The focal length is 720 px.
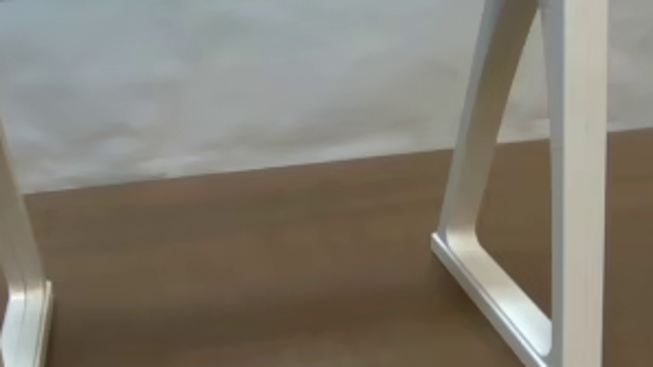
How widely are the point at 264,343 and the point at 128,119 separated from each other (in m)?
0.28

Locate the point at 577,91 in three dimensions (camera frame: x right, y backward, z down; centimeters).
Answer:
(11.1, -33.9, -4.1)

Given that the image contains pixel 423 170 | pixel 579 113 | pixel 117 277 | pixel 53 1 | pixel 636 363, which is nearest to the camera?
pixel 579 113

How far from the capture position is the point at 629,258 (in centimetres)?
50.7

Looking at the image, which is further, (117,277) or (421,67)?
(421,67)

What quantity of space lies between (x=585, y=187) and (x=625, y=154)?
357 millimetres

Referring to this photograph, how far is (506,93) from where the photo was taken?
0.43 m

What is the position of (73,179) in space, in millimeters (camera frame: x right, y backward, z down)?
(-222, -616, -4)

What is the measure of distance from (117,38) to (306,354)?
323 mm

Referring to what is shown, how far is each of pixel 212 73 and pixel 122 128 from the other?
0.09 m

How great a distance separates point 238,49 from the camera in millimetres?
615

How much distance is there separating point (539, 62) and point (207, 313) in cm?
40.3

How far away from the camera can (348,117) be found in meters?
0.66

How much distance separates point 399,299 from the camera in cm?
46.0

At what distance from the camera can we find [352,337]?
426mm

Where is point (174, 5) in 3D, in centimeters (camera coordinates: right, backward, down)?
(-12.5, -59.1, -14.5)

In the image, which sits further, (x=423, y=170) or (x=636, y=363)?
(x=423, y=170)

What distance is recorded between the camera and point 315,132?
25.88 inches

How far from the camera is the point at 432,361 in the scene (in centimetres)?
40.5

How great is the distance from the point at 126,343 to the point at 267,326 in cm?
8.5

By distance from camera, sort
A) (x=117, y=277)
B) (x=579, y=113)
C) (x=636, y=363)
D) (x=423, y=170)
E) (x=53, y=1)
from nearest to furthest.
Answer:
(x=579, y=113) → (x=636, y=363) → (x=117, y=277) → (x=53, y=1) → (x=423, y=170)

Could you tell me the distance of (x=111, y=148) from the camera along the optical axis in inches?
24.25

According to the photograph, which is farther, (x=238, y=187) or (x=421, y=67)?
(x=421, y=67)
